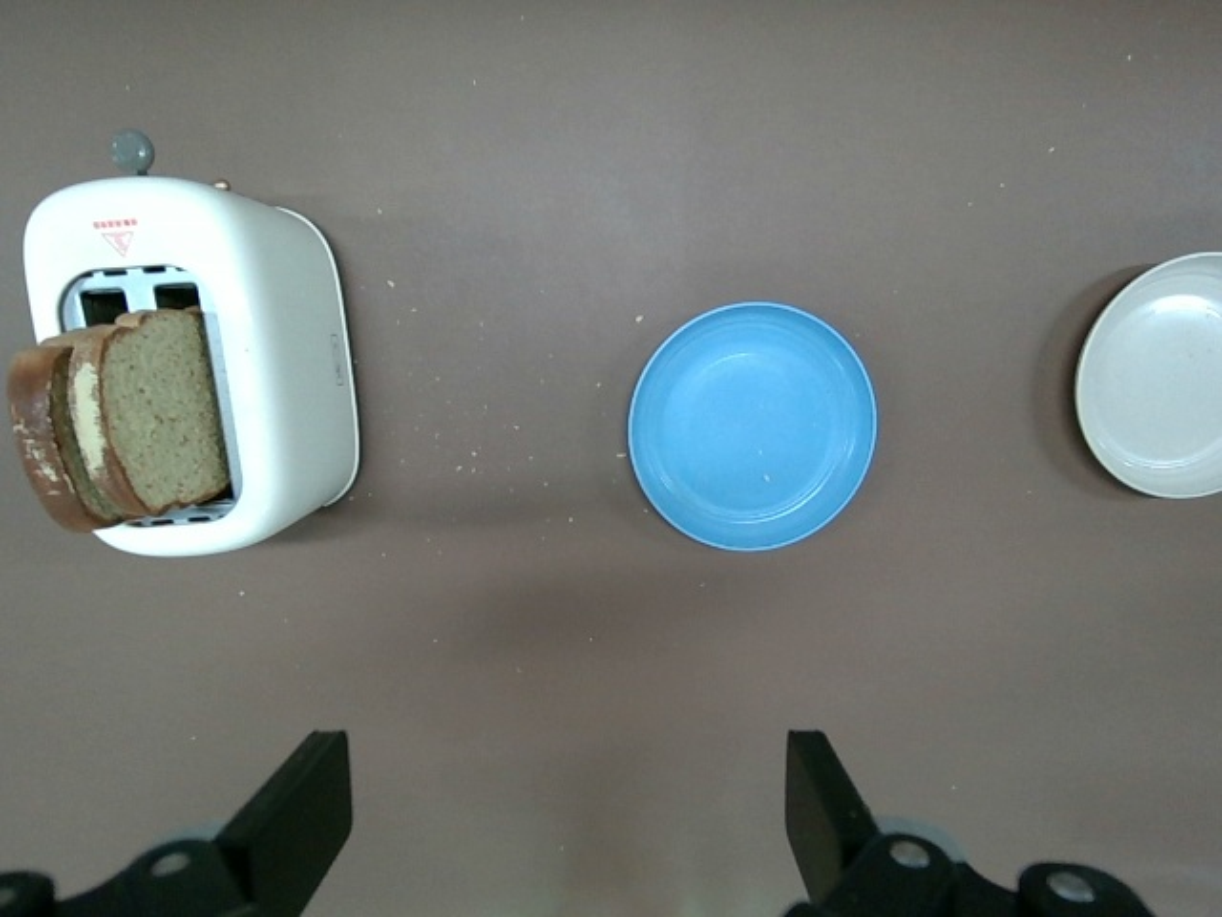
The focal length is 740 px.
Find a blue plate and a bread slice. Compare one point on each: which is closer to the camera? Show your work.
Blue plate: at (753, 419), depth ≈ 60.2 cm
Bread slice: at (142, 386), depth ≈ 38.7 cm
Compare the depths: 38.7 < 60.2
Closer to the camera: bread slice
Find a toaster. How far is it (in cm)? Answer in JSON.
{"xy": [128, 243], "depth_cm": 41.3}
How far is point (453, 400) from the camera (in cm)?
59.7
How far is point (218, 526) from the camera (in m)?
0.445
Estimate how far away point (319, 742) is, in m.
0.143
